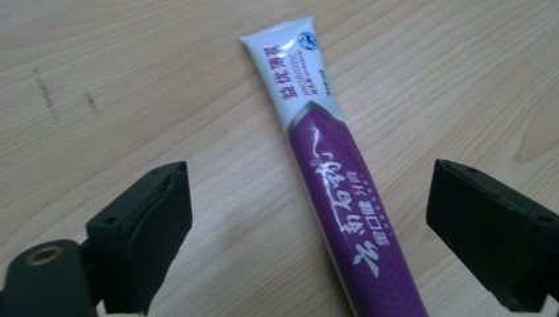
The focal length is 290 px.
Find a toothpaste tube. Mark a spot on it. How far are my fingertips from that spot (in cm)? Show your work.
Where the fingertips would meet: pixel (304, 177), depth ≈ 11.4 cm
Toothpaste tube: pixel (373, 271), depth ≈ 12.1 cm
Ahead = object depth - fingertip depth = 12.1 - 11.4 = 0.7 cm
Right of the fingertips ≈ 3.0 cm
Down from the fingertips ≈ 4.0 cm
Distance = √(ahead² + right² + down²) = √(0.7² + 3.0² + 4.0²) = 5.0 cm
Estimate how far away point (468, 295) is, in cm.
14.3
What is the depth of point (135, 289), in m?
0.065
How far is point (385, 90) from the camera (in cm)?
17.3
